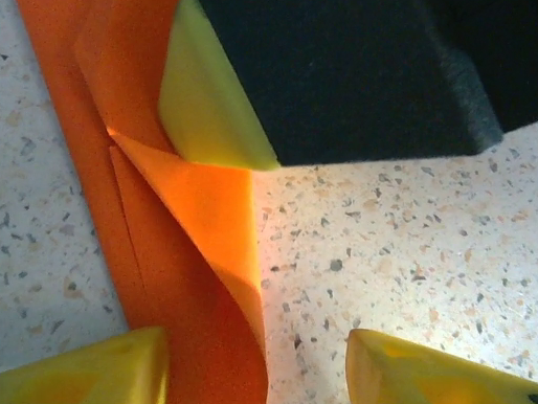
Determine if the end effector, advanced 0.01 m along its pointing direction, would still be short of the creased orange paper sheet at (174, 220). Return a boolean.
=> True
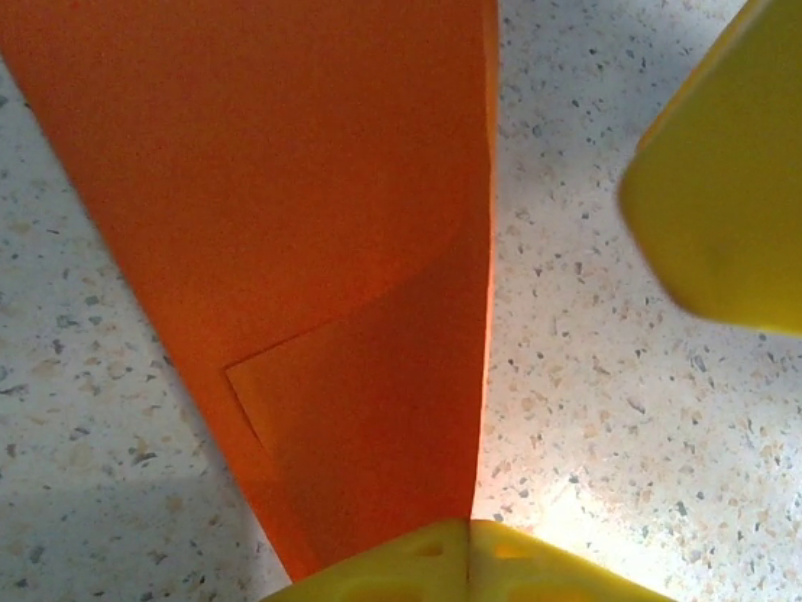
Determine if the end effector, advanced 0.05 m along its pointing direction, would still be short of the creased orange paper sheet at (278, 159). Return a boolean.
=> True
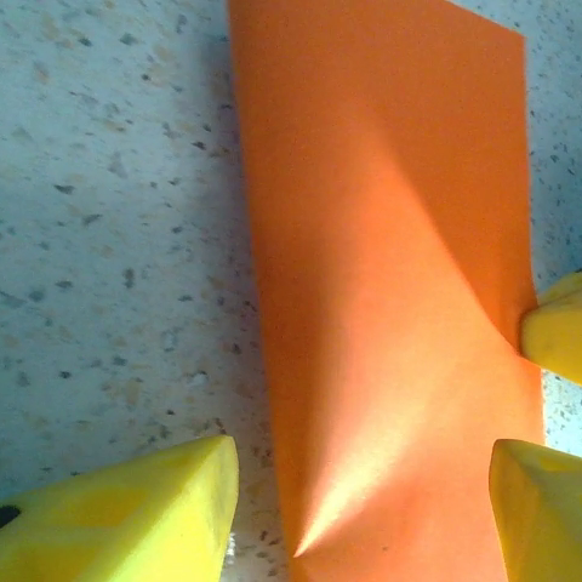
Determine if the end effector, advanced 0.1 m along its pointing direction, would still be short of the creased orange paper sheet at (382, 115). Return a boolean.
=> False
